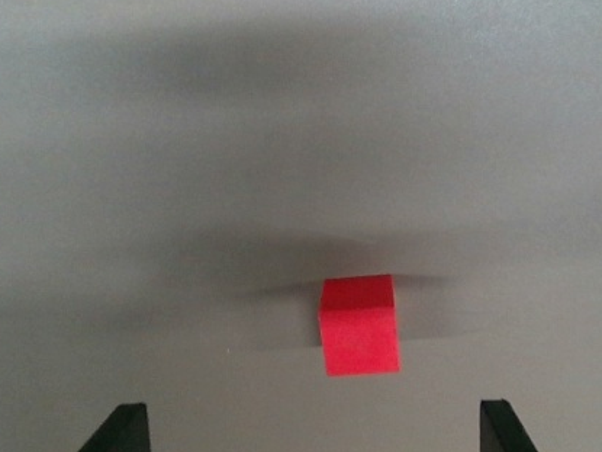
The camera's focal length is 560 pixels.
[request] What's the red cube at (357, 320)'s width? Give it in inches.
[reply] ~1.3 inches
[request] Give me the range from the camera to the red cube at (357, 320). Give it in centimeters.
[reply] ~25.6 centimeters
